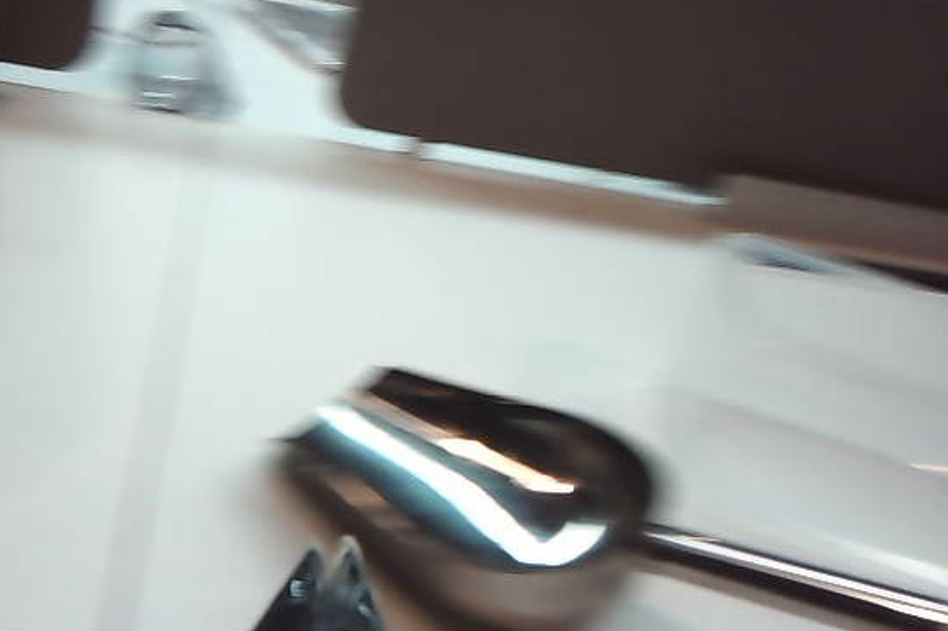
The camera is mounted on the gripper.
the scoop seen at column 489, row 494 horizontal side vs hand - Right
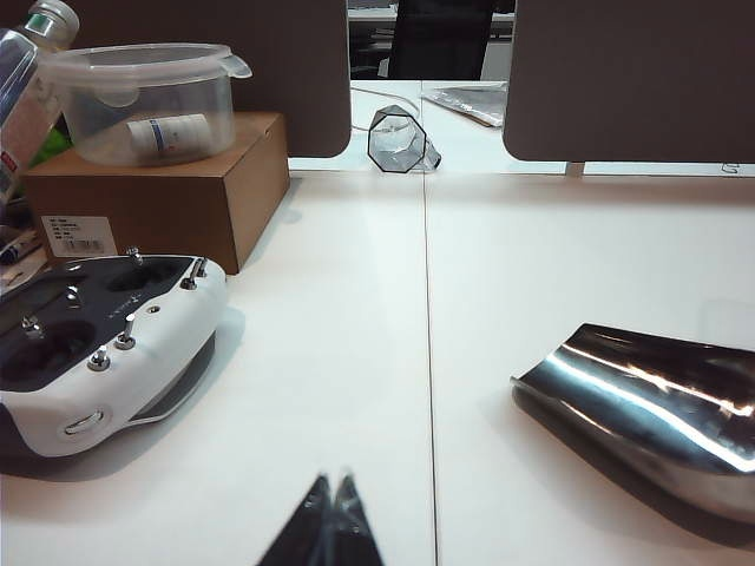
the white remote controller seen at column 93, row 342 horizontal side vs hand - Left
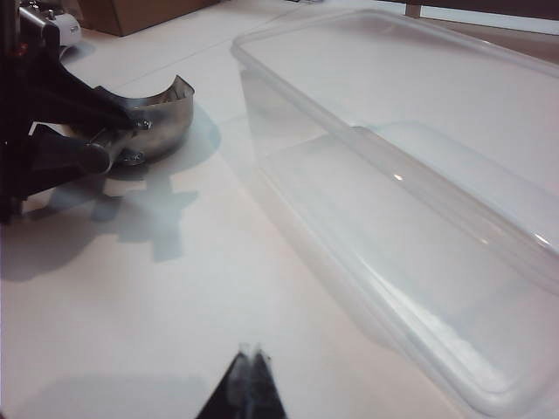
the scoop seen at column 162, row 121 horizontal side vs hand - Left
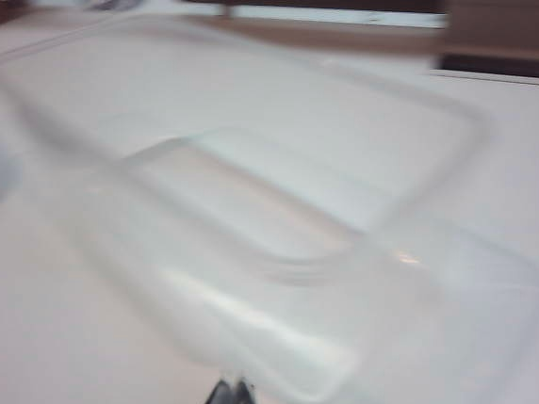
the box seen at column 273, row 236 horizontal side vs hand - Right
